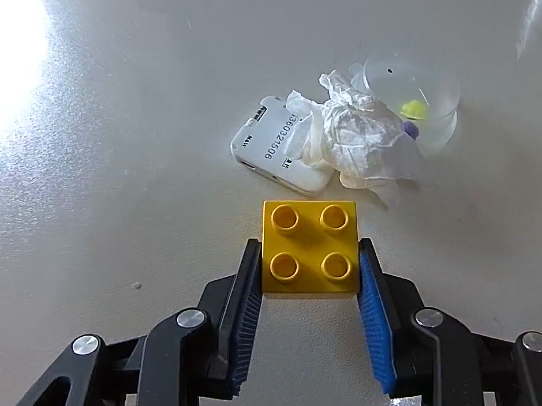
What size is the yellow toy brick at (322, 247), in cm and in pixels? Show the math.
Real size ≈ 3.1 cm
Edge pixels: (262, 247), (357, 247)
Size in the image = 357 - 262 = 95 px
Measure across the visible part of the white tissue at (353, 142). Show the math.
Real size ≈ 6.0 cm
Edge pixels: (288, 95), (404, 179)
Size in the image = sqrt((404 - 288)^2 + (179 - 95)^2) = 143 px
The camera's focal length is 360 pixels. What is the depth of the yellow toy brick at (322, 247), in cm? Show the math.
Distance = focal length * real size / size in the image = 360 * 3.1 / 95 = 11.7 cm
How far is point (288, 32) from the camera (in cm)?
21.1
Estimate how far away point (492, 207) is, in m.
0.159
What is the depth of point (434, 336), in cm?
7.0
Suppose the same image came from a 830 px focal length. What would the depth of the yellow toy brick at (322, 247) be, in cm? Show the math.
Distance = focal length * real size / size in the image = 830 * 3.1 / 95 = 27.1 cm
